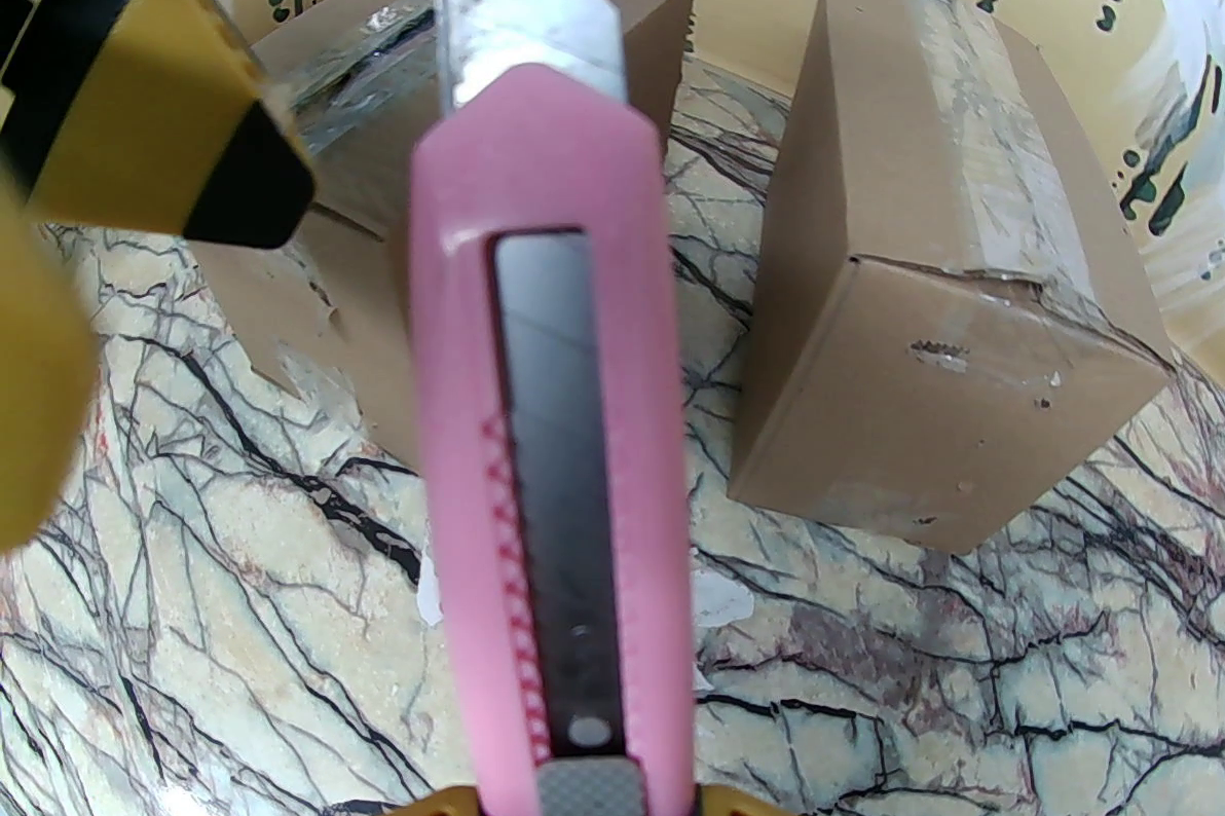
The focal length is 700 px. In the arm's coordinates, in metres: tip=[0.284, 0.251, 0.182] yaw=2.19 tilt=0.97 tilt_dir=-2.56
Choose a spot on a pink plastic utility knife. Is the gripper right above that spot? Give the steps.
Pink plastic utility knife: at (543, 423)
Where the gripper would land: (607, 765)
Gap right in the picture ≈ -0.009 m
Gap up in the picture ≈ 0.030 m
Picture right, in the arm's axes = (cos(yaw), sin(yaw)) = (cos(2.19), sin(2.19)) = (-0.580, 0.814)
Picture up, in the arm's axes = (-sin(yaw), cos(yaw)) = (-0.814, -0.580)
Move = gap right · picture right + gap up · picture up = -0.009 · (-0.580, 0.814) + 0.030 · (-0.814, -0.580) = (-0.019, -0.025) m
Target = tip + move = (0.284, 0.251) + (-0.019, -0.025) = (0.265, 0.226) m
Length of the move = √((-0.019)² + (-0.025)²) = 0.031 m
Lined up (within 0.02 m)? 0.031 ≥ 0.02, so no
